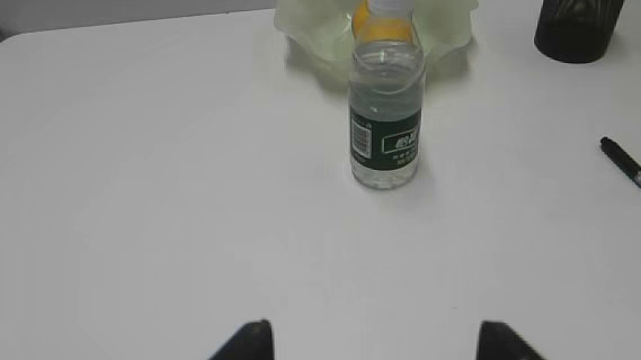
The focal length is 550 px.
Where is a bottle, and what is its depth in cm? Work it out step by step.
Location: (386, 81)
Edges: (349, 78), (424, 82)
Size in pixels = √((424 - 349)² + (82 - 78)²) = 75 px
Real size ≈ 5.5 cm
Depth = focal length · real size / size in pixels = 550 · 5.5 / 75 = 40.3 cm
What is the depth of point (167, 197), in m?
0.469
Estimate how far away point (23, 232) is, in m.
0.445
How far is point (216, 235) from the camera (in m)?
0.441
